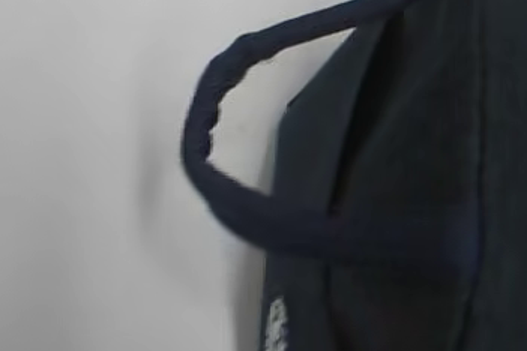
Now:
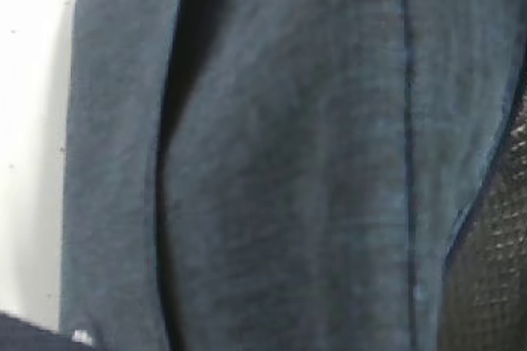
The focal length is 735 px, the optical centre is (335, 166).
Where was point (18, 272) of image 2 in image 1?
[228, 257]
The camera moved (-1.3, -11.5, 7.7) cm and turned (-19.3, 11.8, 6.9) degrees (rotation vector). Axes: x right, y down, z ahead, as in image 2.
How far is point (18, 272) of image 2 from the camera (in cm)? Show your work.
Match in image 1: (228, 257)
Lens distortion: small
With the camera's turn undone = (228, 257) rotated by (19.3, -11.8, -6.9) degrees = (60, 27)
Shift in y = 27 - 272 = -245 px
Pixels from centre = 27 - 166 = -139 px
Depth = (focal length * move down - pixels from centre * move ahead) / shift = (735 * (-11.5) - (-139) * 7.7) / (-245) = (-8452.5 - (-1070.3)) / (-245) = -7382.2 / (-245) = 30.1 cm
